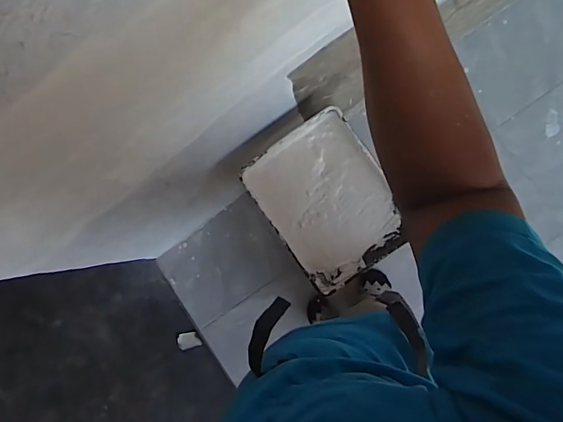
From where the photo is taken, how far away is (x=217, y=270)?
1.50 meters

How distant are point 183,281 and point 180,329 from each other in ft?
0.57

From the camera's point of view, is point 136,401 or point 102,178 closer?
point 102,178

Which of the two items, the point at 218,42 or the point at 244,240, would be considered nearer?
the point at 218,42

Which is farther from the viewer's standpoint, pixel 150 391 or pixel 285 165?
pixel 150 391

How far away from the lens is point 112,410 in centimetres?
152.7

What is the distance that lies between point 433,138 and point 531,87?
49.79 inches

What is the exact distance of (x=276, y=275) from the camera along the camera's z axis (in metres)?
1.48

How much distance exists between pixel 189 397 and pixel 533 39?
162.6 centimetres

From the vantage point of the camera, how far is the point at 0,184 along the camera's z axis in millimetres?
548

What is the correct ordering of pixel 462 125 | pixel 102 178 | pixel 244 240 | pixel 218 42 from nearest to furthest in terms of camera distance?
pixel 462 125
pixel 218 42
pixel 102 178
pixel 244 240

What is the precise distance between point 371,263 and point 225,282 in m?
0.66

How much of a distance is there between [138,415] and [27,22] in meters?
1.48

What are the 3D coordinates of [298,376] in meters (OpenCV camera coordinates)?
(0.017, 0.172, 0.456)

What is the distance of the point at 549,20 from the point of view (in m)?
1.37

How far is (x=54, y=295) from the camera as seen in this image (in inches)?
61.55

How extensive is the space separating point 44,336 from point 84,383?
0.22 metres

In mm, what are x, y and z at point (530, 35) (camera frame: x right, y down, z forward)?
(784, -551, 1383)

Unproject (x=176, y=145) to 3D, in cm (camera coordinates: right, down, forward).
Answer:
(-19.1, -12.0, 79.8)

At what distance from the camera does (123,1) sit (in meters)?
0.40

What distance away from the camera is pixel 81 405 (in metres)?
1.54

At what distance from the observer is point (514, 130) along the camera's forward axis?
4.572 feet

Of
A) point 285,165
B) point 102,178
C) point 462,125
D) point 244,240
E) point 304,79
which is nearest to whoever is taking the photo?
point 462,125
